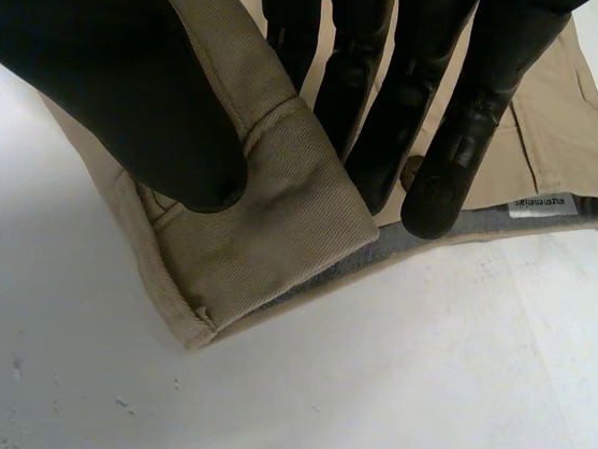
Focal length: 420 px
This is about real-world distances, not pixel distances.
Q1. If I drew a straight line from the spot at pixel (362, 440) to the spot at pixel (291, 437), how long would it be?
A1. 3.1 cm

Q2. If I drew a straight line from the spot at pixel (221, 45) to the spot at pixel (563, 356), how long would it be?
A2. 24.1 cm

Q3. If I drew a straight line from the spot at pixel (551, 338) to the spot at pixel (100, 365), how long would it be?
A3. 22.8 cm

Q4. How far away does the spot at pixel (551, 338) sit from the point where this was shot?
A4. 23.3 cm

